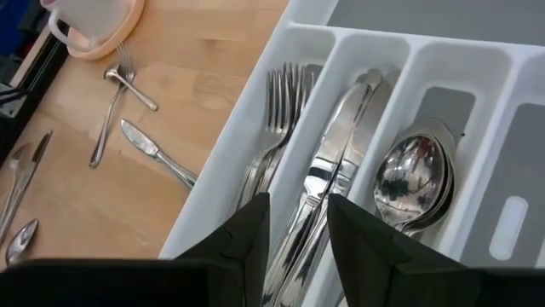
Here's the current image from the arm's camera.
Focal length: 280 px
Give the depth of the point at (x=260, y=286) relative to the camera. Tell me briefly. 3.1in from the camera.
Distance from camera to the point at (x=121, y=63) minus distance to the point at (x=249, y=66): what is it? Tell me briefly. 4.9in.
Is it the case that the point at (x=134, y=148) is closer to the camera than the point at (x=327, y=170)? no
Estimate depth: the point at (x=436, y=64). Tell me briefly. Roughly 8.0in from the viewpoint.
